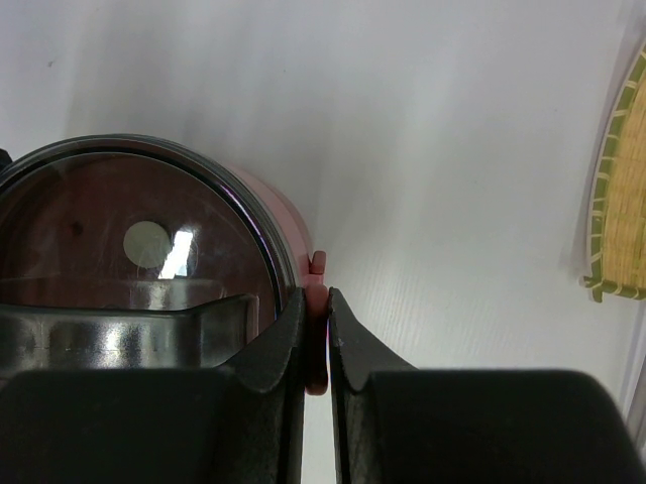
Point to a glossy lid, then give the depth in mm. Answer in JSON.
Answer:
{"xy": [121, 221], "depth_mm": 181}

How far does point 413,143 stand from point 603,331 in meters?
0.225

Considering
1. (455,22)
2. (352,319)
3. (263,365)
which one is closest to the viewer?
(263,365)

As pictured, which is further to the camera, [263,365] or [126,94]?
[126,94]

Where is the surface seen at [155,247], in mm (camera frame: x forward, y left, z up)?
(180, 76, -2)

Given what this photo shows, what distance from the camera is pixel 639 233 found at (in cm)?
31.3

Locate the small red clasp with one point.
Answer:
[318, 270]

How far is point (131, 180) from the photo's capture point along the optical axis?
162mm

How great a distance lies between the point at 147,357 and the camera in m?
0.155

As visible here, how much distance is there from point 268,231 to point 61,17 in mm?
310

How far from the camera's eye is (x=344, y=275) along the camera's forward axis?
0.330 metres

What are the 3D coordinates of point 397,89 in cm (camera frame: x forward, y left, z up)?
(31.6, -6.1, 12.4)

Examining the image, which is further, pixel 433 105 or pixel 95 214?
pixel 433 105

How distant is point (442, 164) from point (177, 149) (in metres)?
0.229

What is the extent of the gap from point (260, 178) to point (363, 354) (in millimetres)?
258

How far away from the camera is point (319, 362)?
129 millimetres

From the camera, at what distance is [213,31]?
0.316 metres

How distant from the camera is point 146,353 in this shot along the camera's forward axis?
6.11 inches

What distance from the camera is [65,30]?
0.319m
